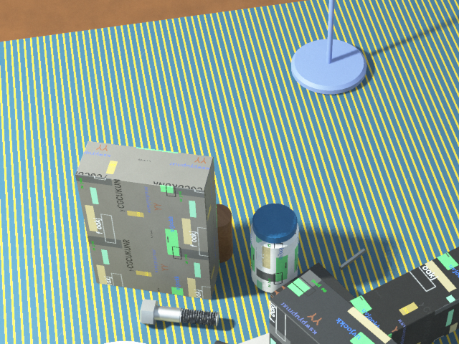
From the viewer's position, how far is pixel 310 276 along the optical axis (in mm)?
1174

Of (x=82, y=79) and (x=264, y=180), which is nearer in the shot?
(x=264, y=180)

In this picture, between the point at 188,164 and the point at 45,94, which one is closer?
the point at 188,164

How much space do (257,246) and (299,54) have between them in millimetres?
464

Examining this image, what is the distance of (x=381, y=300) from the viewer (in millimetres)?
1387

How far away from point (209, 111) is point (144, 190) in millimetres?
410

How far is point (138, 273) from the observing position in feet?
4.835

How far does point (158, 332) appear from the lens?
1456mm

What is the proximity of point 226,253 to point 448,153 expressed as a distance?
1.266ft

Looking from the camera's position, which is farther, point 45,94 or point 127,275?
point 45,94

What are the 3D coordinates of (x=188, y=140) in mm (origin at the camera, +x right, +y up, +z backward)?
(-63, 49, -1687)

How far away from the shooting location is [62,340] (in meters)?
1.451

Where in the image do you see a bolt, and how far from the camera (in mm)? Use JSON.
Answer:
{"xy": [175, 314], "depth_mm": 1445}

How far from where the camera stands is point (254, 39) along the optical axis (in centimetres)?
183.8

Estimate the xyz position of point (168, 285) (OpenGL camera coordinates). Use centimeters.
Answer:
(-8.2, -15.3, -148.2)

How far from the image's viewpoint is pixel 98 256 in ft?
4.797

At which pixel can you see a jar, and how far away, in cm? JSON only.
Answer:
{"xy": [274, 246], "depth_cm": 141.2}

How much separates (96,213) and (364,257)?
0.386 m

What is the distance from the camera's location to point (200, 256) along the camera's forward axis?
1418mm
